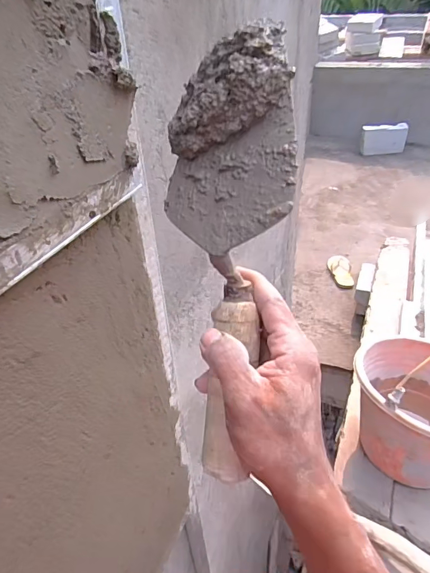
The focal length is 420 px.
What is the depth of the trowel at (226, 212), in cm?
26.7
